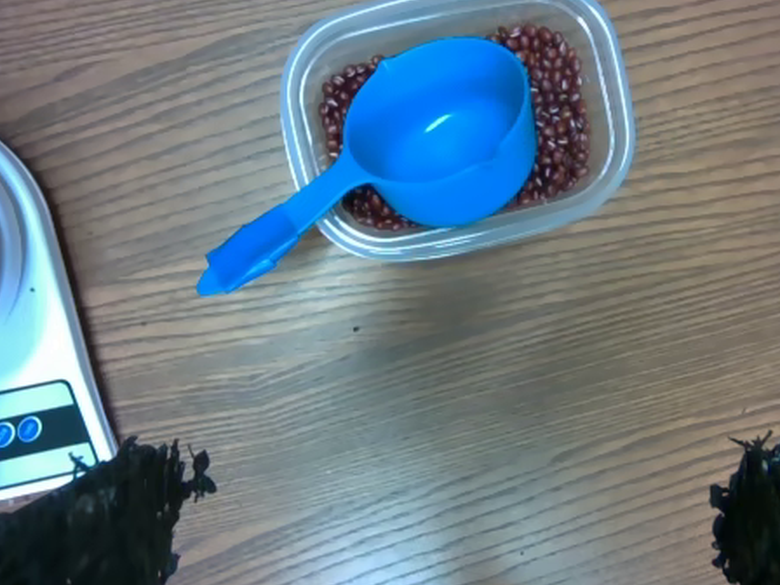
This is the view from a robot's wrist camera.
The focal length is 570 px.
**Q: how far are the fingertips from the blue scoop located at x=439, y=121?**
around 233 mm

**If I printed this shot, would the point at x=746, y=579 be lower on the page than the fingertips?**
yes

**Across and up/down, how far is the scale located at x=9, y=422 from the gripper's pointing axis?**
246 mm to the left / 128 mm down

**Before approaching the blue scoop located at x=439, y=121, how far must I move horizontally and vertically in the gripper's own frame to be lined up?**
12 mm to the left / 21 mm up

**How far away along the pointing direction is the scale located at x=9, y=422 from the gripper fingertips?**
around 169 mm

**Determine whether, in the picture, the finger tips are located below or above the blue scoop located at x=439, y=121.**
below

